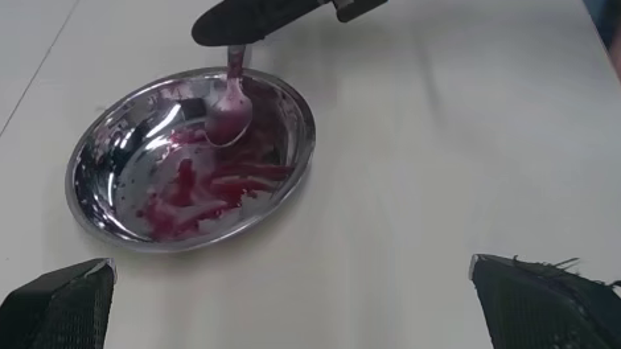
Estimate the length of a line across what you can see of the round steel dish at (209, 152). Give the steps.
Physical span ≈ 13.5 cm
Opposite edges: (68, 205), (311, 114)
Span in the image = √((311 - 68)² + (205 - 114)²) = 259 px
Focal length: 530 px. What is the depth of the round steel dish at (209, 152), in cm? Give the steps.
Depth = focal length · physical span / span in the image = 530 · 13.5 / 259 = 27.6 cm
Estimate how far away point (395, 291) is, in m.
0.23
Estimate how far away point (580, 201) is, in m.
0.25
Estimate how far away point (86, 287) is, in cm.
8.7
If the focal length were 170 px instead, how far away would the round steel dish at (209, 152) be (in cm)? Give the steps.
Depth = focal length · physical span / span in the image = 170 · 13.5 / 259 = 8.9 cm
